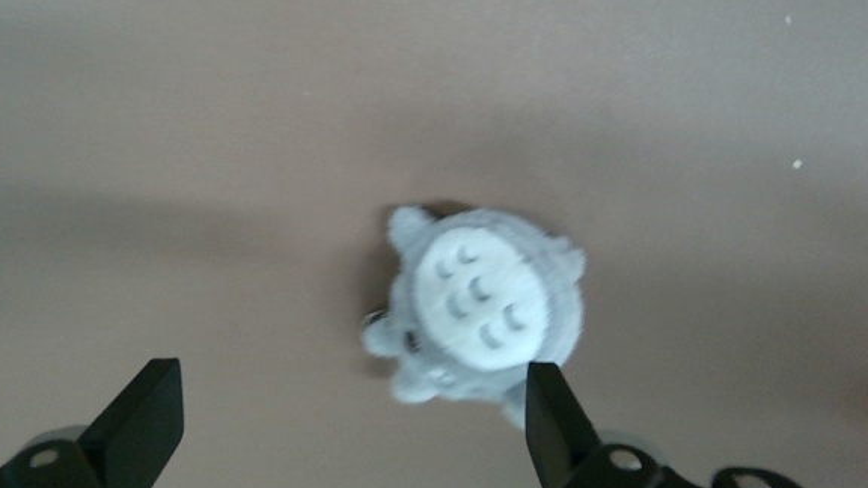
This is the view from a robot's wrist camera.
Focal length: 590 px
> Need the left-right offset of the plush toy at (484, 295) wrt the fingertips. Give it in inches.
Around 2.0 in to the right.
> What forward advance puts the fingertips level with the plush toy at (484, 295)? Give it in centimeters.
Roughly 8.9 cm.
